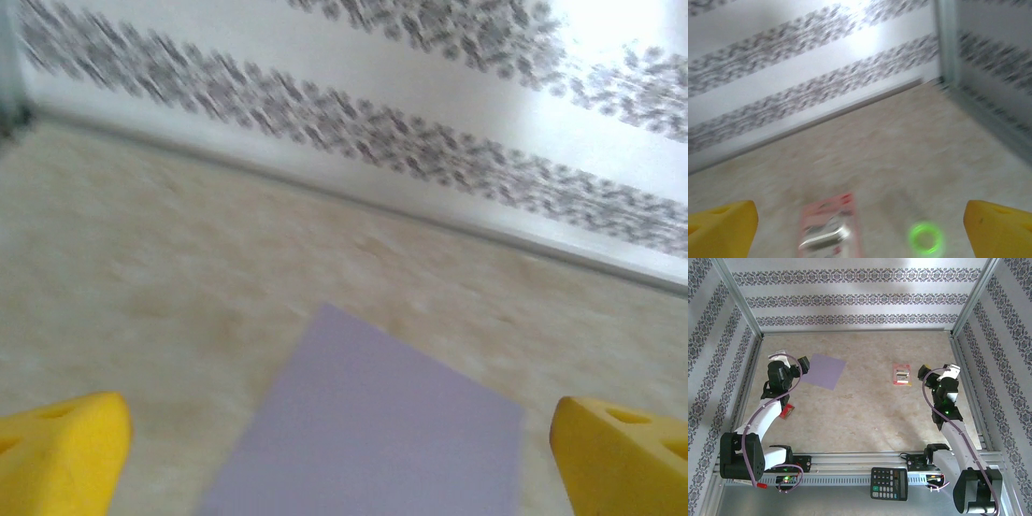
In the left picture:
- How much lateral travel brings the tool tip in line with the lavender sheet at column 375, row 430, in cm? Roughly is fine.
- Estimate: 3 cm right.
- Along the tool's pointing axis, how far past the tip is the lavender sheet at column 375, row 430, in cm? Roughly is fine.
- 16 cm or so.
